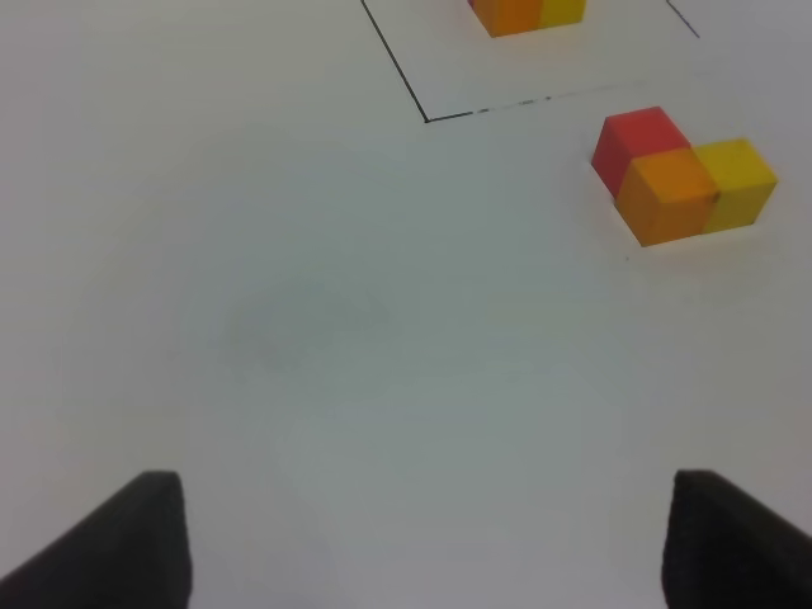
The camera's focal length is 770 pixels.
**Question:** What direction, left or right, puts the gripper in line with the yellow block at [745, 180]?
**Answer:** right

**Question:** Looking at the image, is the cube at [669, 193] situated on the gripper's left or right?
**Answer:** right

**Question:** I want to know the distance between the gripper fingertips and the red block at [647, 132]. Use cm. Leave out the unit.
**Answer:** 40.6

